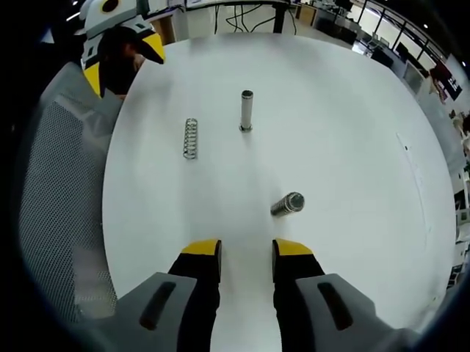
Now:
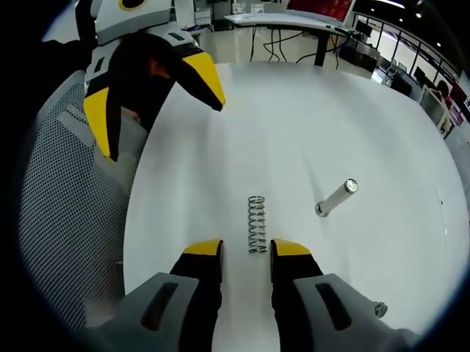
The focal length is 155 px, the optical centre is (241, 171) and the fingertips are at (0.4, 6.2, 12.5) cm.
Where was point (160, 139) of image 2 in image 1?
[131, 104]
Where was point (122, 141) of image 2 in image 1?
[105, 108]
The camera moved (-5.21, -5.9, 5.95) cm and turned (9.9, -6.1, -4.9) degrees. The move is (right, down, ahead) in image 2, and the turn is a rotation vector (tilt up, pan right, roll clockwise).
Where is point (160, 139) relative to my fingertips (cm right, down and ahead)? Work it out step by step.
Match in image 1: (131, 104)
Lens distortion: too large to triangulate
Depth by eye ≈ 20.1 cm
Right of the camera ≈ -11.9 cm
Down from the camera ≈ -4.7 cm
Offset = (right, down, depth) − fingertips = (-11.9, -4.7, 20.1) − (0.4, 6.2, 12.5) = (-12.3, -10.9, 7.6) cm
Between the fingers? no
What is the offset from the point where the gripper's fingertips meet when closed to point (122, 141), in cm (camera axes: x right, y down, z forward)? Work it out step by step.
Match in image 1: (105, 108)
Lens distortion: too large to triangulate
Depth by eye ≈ 17.9 cm
Right of the camera ≈ -18.0 cm
Down from the camera ≈ -4.6 cm
Offset = (right, down, depth) − fingertips = (-18.0, -4.6, 17.9) − (0.4, 6.2, 12.5) = (-18.4, -10.8, 5.4) cm
Between the fingers? no
